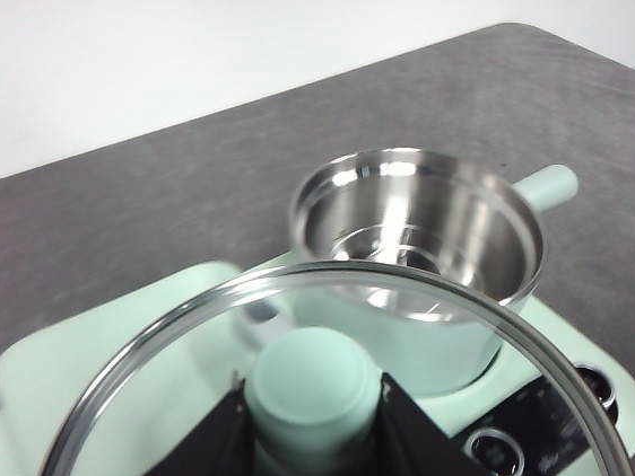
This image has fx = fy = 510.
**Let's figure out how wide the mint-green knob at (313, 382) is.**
2.7 cm wide.

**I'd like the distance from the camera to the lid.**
10.2 cm or so.

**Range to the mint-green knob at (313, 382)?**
The depth is 10.7 cm.

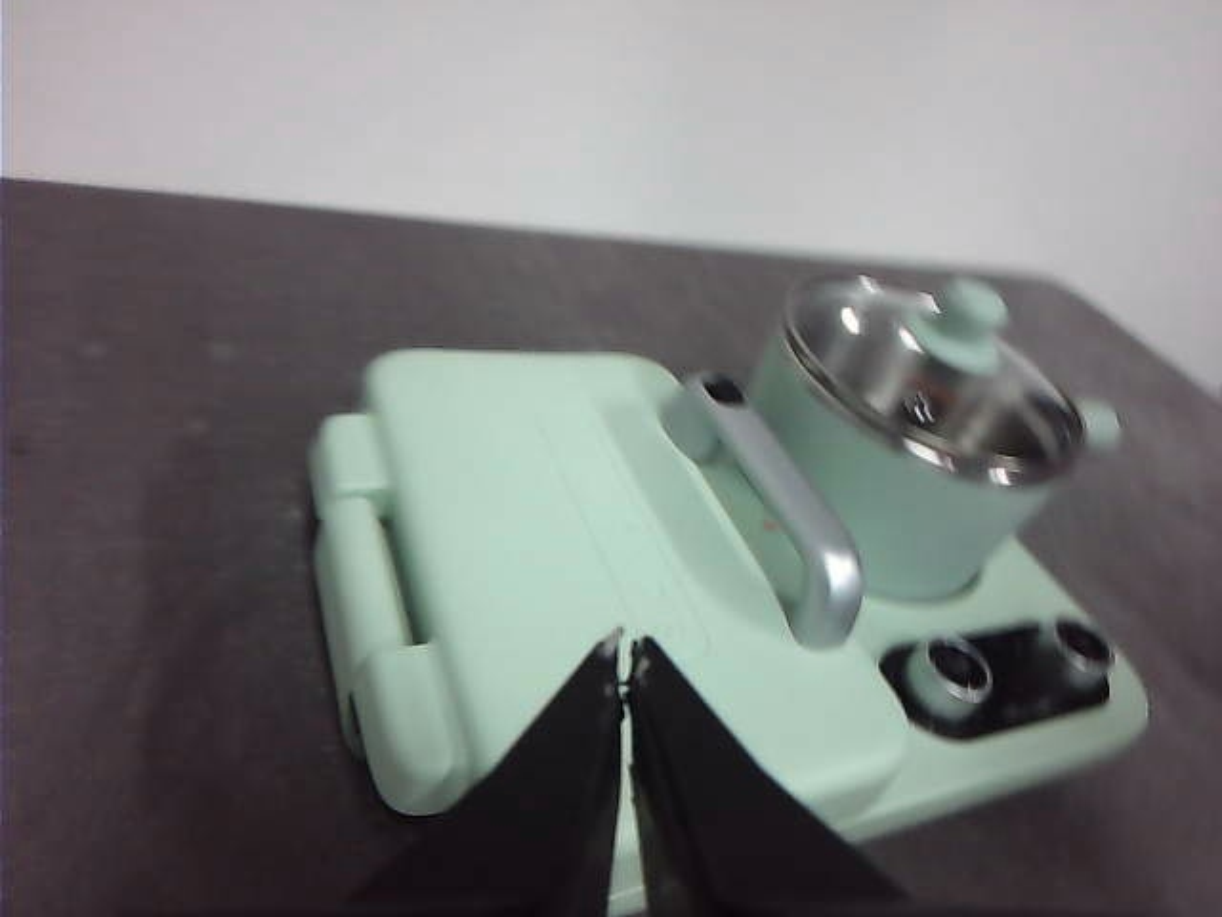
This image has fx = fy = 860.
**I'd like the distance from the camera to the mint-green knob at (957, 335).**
40.9 cm or so.

